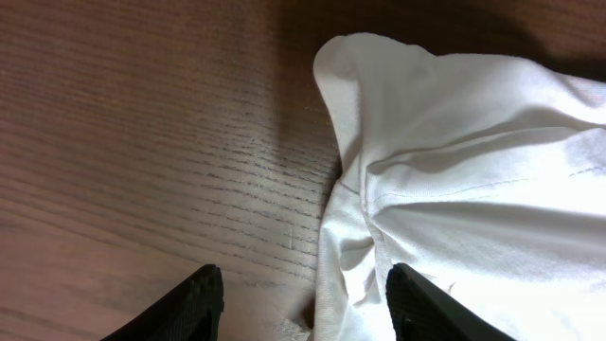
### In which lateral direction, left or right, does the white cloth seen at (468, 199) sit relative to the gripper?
I'm going with right.

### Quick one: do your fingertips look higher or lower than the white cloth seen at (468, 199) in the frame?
In the frame, the fingertips appear lower than the white cloth seen at (468, 199).

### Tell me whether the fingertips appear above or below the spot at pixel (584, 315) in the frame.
The fingertips appear above the spot at pixel (584, 315) in the frame.

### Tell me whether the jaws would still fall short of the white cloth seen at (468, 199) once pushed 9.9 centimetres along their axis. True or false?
false

